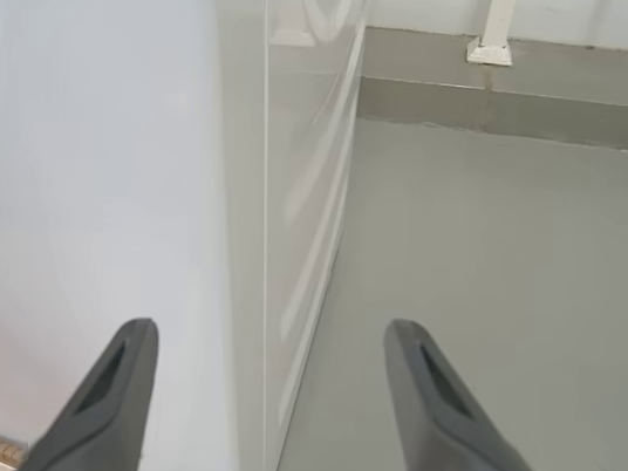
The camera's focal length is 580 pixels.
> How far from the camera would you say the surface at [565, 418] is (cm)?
It's about 56.0 cm away.
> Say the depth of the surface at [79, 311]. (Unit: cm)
About 25.0 cm from the camera.
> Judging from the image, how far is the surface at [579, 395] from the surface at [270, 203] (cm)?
Approximately 47.1 cm.
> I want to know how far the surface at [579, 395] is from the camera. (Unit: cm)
58.5 cm or so.
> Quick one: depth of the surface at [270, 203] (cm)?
Around 24.8 cm.
